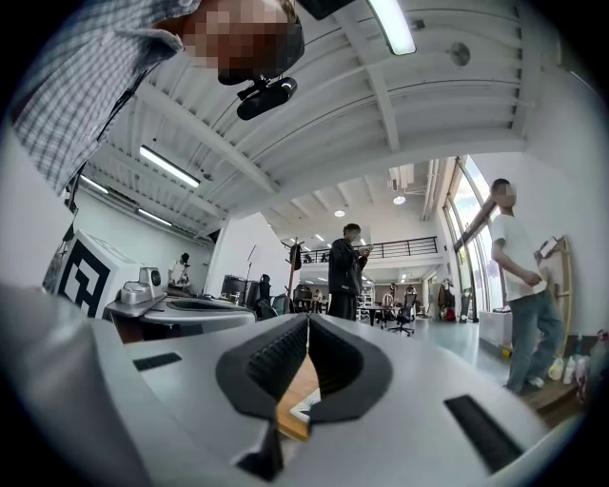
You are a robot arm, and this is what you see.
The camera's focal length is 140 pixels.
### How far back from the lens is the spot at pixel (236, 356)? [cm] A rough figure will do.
5

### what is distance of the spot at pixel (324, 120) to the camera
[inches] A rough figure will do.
52

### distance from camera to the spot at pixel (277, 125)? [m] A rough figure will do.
1.44

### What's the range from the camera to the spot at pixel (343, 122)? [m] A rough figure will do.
1.34

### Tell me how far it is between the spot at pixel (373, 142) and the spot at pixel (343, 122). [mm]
467

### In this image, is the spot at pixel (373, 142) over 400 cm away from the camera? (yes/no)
No

